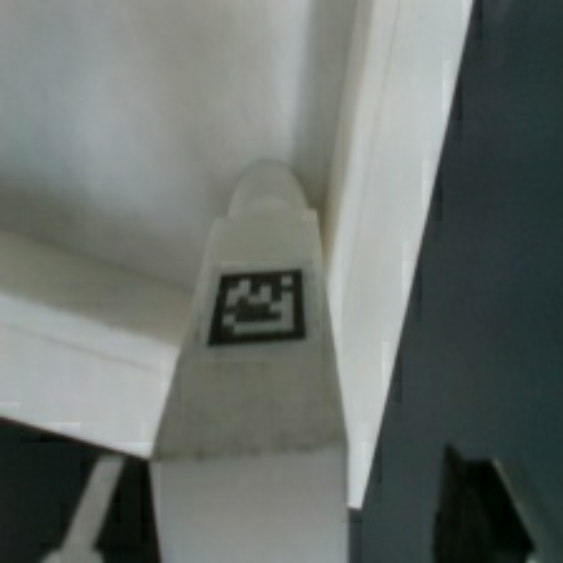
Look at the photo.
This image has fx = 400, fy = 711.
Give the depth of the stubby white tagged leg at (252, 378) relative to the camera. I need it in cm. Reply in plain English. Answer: Measured from the camera, the stubby white tagged leg at (252, 378) is 7.4 centimetres away.
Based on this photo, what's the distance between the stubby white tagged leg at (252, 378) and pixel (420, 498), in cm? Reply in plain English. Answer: The distance of the stubby white tagged leg at (252, 378) from pixel (420, 498) is about 14.2 centimetres.
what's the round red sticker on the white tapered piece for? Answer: it's not round or red, it's a square black-and-white marker
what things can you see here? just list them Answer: white tapered piece, square marker, white tray-like object, dark surface
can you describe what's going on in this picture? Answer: a white, tapered piece with a rounded tip and a square black-and-white marker points up from the bottom of the view. it sits over the corner of a white, tray-like object with raised edges. the surface around it is dark, and there are blurry bits at the lower left and lower right.
